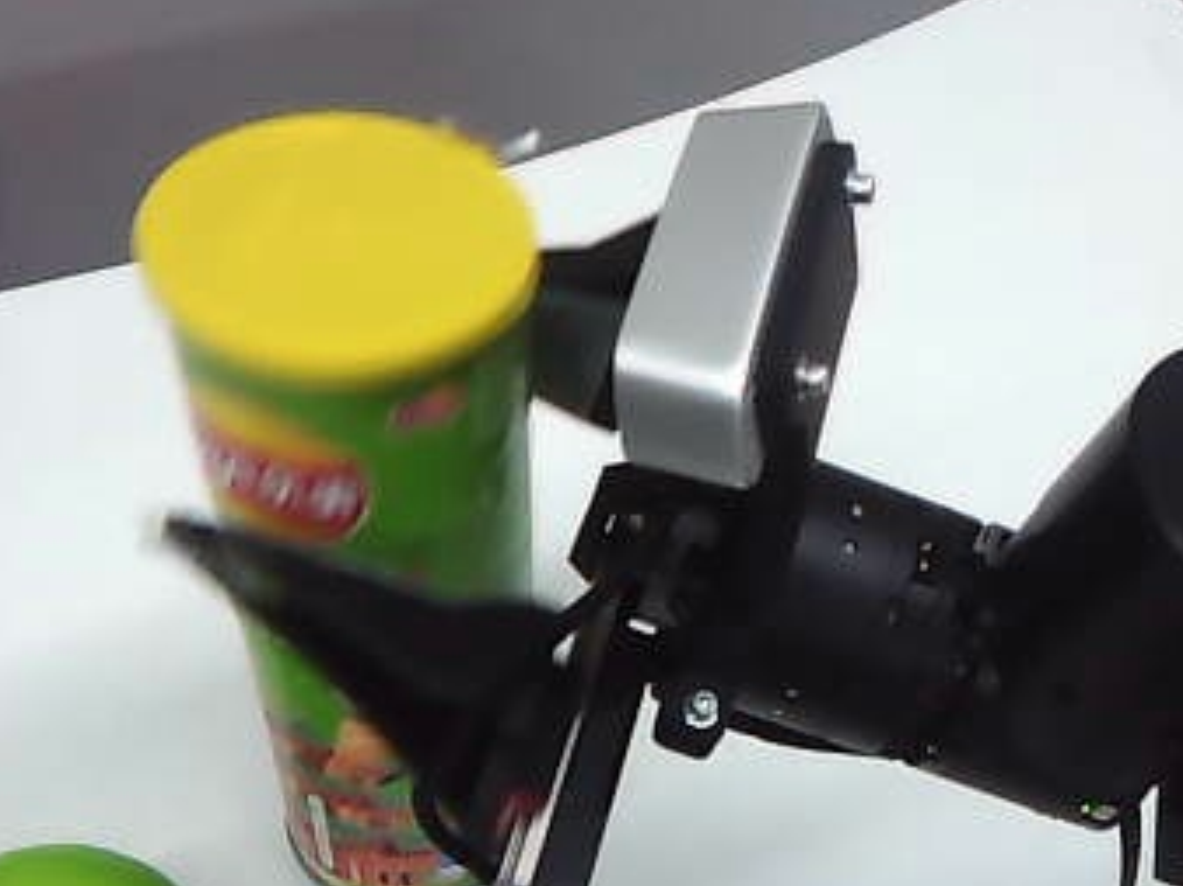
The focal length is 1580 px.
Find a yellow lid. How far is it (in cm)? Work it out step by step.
Position in the image: (334, 246)
Edges: (134, 248), (537, 248)
Size in the image = 537 - 134 = 403 px
Actual size: about 6.8 cm
Distance from the camera = focal length * actual size / size in the image = 1580 * 6.8 / 403 = 26.7 cm
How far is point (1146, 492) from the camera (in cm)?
27.0
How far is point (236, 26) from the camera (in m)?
0.919
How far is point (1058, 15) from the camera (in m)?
0.703
